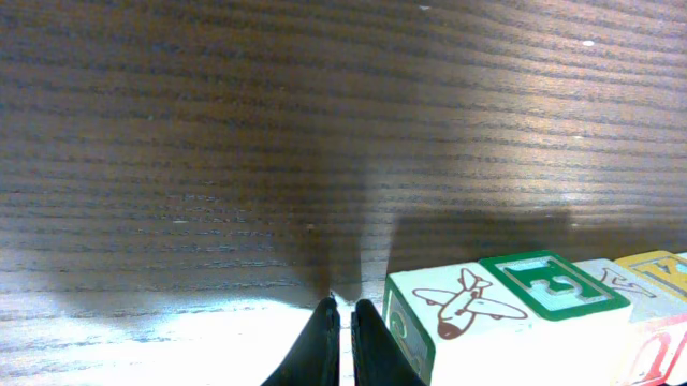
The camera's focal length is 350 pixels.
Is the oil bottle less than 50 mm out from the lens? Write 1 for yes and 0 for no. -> I can't spot any oil bottle.
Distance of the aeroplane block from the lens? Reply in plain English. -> Close to 88 mm.
